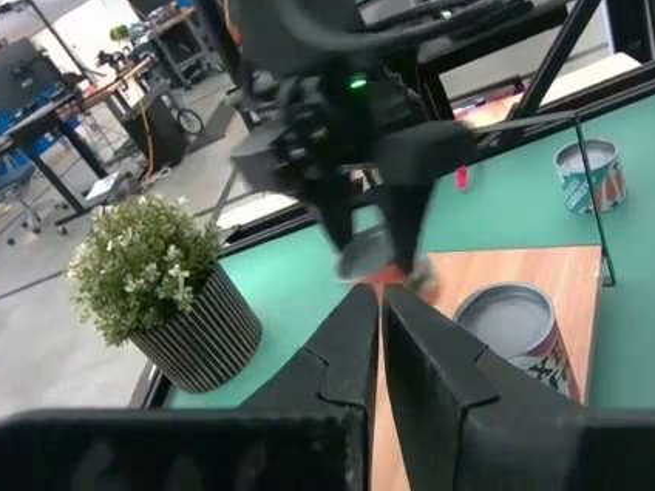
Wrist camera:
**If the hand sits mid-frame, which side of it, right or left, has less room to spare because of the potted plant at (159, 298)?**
left

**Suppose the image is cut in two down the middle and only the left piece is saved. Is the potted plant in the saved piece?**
yes

